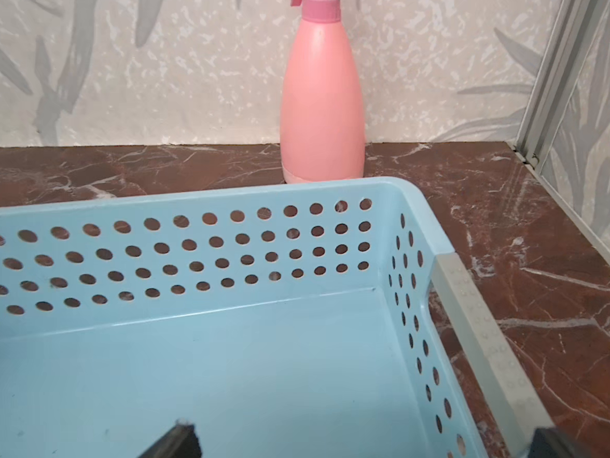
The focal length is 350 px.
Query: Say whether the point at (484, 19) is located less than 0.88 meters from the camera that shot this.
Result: yes
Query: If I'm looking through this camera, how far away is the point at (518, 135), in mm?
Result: 444 millimeters
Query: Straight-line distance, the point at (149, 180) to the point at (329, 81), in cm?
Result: 20.7 centimeters
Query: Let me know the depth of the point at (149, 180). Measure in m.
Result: 0.385 meters
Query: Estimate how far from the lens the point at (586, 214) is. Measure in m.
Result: 0.361 meters
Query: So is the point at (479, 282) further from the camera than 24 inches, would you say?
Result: no
